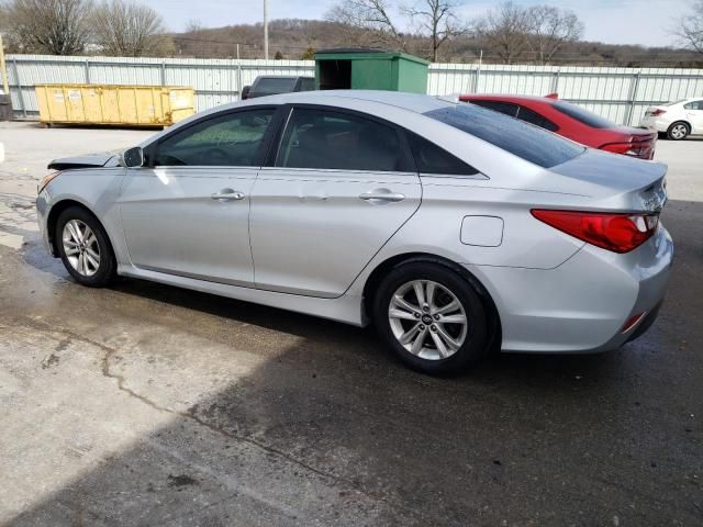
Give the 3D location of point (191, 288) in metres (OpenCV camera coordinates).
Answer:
(-1.16, 0.18, 4.23)

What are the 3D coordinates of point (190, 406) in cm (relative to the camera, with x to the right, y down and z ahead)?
(-86, 77, 311)

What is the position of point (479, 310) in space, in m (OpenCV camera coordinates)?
(0.69, 0.25, 3.12)

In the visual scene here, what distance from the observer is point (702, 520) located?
2.30 meters

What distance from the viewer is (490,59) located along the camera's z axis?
46.8m

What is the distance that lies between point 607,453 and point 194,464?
1.91 meters

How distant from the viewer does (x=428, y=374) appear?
343 cm

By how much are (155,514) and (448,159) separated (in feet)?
7.39

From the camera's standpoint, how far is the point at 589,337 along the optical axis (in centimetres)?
296

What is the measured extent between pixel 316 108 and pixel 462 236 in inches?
52.7

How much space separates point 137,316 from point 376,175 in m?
2.18

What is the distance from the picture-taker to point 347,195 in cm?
341

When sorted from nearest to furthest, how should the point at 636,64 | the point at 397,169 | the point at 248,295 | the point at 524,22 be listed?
1. the point at 397,169
2. the point at 248,295
3. the point at 636,64
4. the point at 524,22

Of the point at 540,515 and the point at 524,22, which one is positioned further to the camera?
the point at 524,22

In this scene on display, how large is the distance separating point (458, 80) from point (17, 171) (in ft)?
58.8

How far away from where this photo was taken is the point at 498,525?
7.47ft

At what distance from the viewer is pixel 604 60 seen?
48656 mm

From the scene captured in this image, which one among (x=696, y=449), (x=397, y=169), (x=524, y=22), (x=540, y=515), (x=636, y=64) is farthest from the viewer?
(x=524, y=22)

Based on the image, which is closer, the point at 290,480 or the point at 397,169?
the point at 290,480

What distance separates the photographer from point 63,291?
15.9 feet

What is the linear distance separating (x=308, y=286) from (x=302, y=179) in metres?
0.67

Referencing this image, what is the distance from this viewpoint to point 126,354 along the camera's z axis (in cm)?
372
